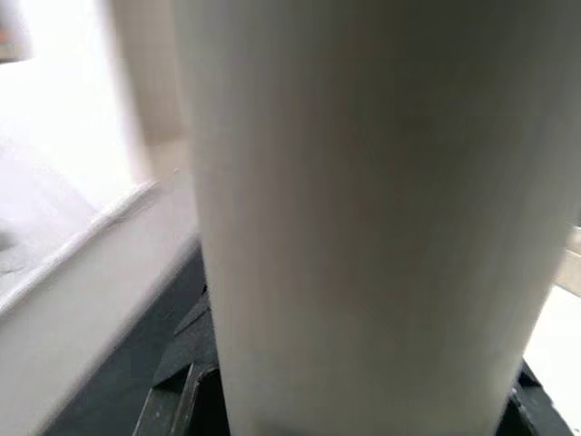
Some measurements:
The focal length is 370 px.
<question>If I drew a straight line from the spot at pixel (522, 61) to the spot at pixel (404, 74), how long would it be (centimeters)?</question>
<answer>roughly 1.3 centimeters</answer>
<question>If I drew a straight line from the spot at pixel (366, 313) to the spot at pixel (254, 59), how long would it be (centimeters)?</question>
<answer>roughly 3.5 centimeters</answer>
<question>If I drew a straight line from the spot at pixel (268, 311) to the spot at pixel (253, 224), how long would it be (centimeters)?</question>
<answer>roughly 1.4 centimeters</answer>
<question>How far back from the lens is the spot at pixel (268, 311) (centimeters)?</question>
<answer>Its depth is about 5.3 centimeters.</answer>
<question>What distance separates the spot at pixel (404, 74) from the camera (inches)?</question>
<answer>Roughly 1.5 inches.</answer>
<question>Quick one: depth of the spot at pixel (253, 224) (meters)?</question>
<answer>It's 0.048 meters away.</answer>
